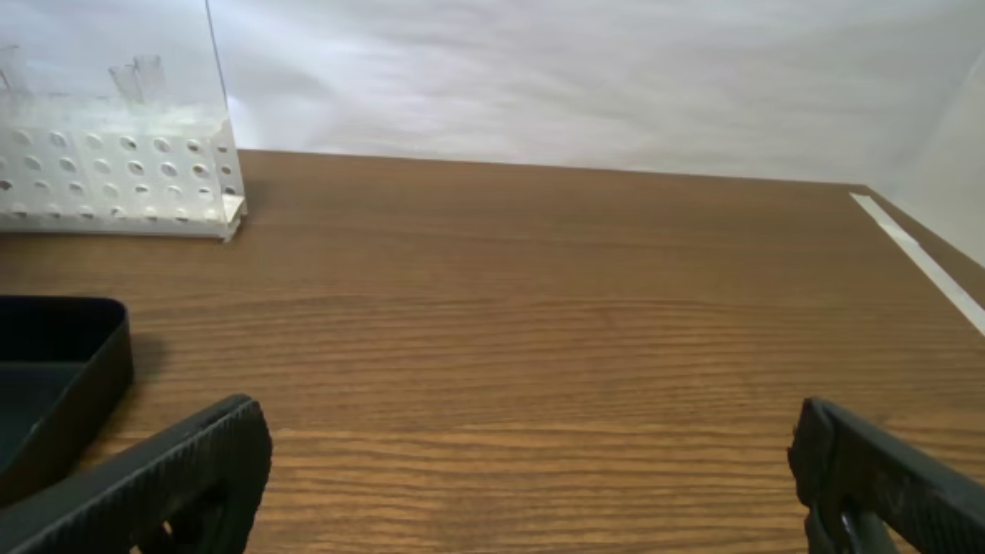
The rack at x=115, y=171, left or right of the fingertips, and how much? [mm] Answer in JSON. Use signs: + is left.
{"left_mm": 307}
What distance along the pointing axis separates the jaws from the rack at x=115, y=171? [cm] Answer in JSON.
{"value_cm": 30.0}
